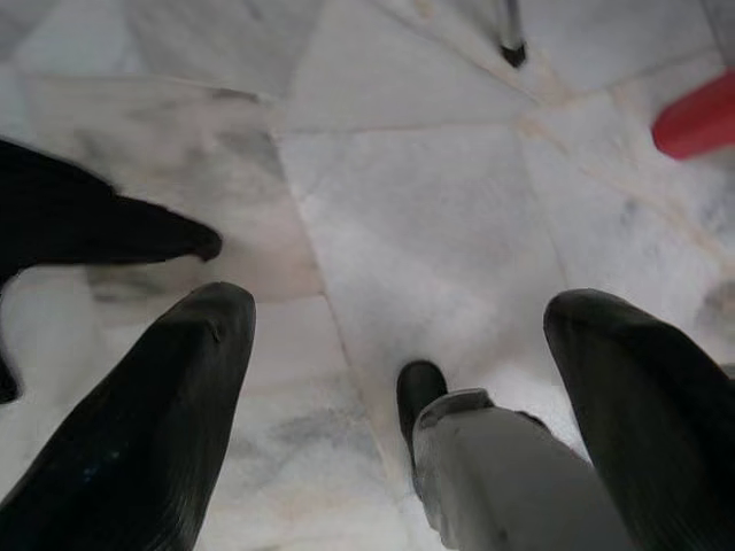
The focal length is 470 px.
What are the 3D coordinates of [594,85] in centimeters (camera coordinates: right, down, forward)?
(31.6, -26.9, 65.4)

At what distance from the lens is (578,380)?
0.295ft

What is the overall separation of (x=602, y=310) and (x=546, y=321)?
0.76 inches

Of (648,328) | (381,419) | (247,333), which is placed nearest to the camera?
(648,328)

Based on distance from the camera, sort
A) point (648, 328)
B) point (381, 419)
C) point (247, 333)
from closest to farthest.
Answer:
point (648, 328) < point (247, 333) < point (381, 419)

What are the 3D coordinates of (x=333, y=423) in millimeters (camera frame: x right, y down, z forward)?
(-52, 202, 633)

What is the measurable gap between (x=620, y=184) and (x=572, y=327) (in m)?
0.656

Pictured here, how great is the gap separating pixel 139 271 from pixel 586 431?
66.1 cm

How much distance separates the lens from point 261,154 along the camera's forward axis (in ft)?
2.123

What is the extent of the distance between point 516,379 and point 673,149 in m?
0.384

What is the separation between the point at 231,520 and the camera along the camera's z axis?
630mm

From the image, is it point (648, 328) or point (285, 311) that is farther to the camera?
point (285, 311)

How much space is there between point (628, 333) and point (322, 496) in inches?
25.15

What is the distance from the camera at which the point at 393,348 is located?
2.093 ft

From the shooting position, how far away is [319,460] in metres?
0.632

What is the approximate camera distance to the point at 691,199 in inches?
25.64

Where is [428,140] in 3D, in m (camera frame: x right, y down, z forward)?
(0.080, -0.188, 0.649)

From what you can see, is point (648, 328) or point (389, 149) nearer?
point (648, 328)

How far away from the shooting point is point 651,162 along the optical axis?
2.138ft

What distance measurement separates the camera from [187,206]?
2.116 ft

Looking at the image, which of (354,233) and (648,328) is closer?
(648,328)

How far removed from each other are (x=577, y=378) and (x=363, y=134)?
1.971ft

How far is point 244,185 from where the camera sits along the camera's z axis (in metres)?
0.646
